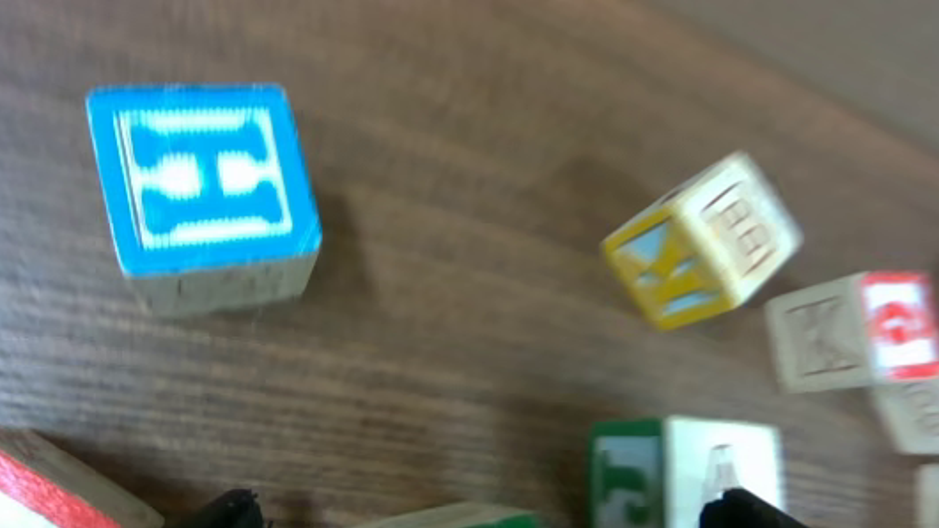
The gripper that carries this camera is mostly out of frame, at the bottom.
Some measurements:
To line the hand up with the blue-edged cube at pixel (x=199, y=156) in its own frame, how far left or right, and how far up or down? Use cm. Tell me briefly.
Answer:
Move the gripper 4.7cm to the left and 5.5cm up.
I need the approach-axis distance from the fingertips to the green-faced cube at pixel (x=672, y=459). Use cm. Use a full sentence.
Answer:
Along the gripper's pointing direction, the green-faced cube at pixel (x=672, y=459) lies ahead of the fingertips by 2.1cm.
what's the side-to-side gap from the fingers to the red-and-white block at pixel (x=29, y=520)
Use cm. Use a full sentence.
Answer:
Centering the tool tip on the red-and-white block at pixel (x=29, y=520) calls for a sideways translation of 6.0cm to the left.
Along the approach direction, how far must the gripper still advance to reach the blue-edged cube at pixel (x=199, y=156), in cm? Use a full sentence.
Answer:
The remaining forward travel before the fingers are even with the blue-edged cube at pixel (x=199, y=156) is 2.5cm.
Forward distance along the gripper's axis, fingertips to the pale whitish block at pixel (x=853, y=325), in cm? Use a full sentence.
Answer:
Moving straight along its axis, the tool tip reaches the level of the pale whitish block at pixel (x=853, y=325) after 6.7cm.
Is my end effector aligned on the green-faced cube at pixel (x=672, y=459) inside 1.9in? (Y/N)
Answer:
Y
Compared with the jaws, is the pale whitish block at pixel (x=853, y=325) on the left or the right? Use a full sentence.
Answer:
To line up with the pale whitish block at pixel (x=853, y=325), the gripper must shift right.
